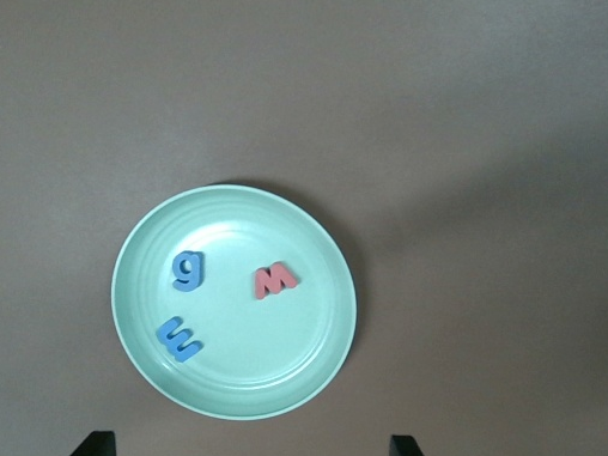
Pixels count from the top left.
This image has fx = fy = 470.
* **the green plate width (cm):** 19.9
